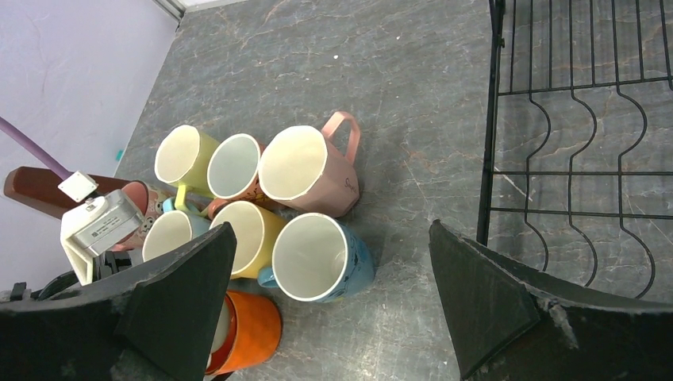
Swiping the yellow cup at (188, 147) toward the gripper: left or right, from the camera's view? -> Right.
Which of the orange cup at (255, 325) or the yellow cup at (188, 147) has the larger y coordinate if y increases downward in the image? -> The orange cup.
